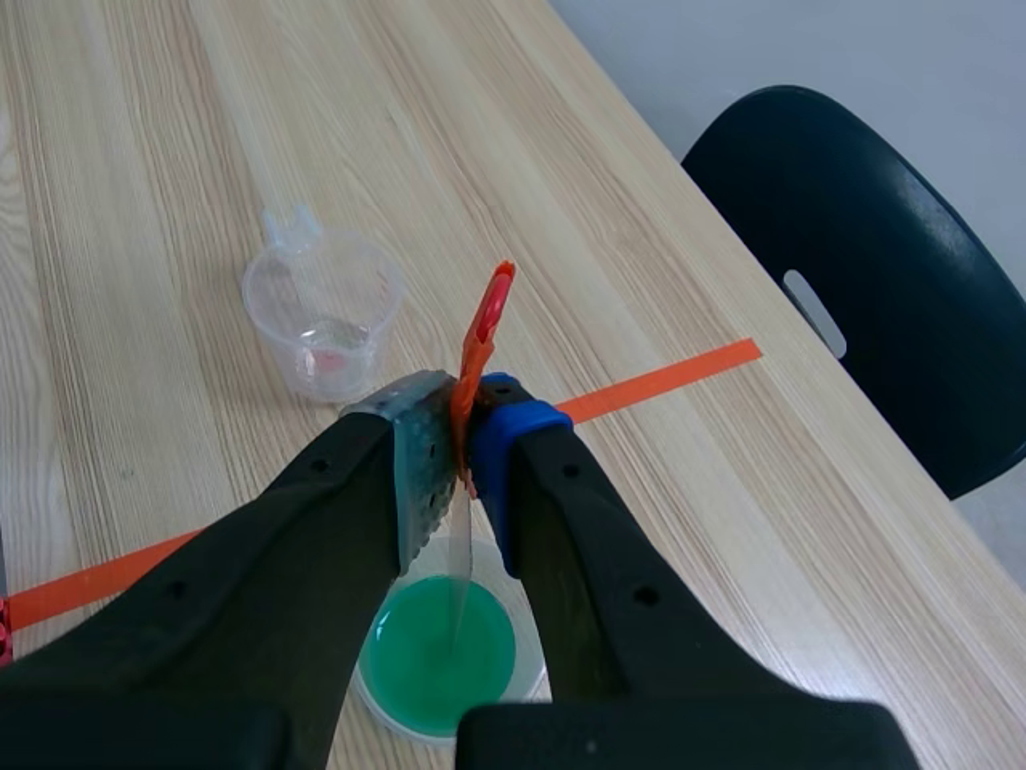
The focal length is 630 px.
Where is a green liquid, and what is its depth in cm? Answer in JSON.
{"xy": [422, 677], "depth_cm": 34.9}
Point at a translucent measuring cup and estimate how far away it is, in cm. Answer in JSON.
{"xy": [323, 292], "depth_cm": 45.6}
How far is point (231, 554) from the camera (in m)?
0.068
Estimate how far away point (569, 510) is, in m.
0.079
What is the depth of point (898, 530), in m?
0.455
